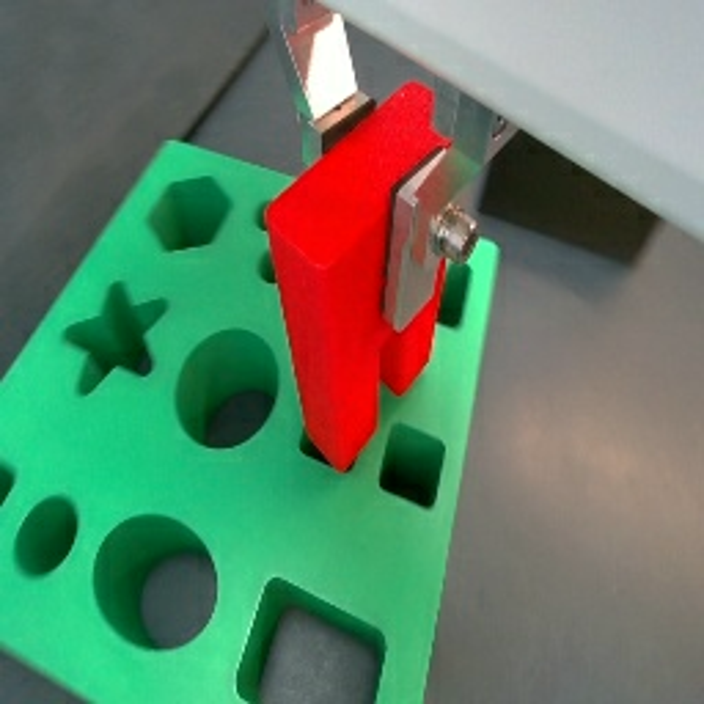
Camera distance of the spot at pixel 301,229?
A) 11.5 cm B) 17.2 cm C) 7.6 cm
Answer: A
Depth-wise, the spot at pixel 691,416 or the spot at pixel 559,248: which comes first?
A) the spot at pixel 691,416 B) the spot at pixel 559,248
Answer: A
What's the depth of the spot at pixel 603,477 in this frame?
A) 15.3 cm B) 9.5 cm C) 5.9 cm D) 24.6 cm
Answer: D
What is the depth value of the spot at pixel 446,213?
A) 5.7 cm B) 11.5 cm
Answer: B
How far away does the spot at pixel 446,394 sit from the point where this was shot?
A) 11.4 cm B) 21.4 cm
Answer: B
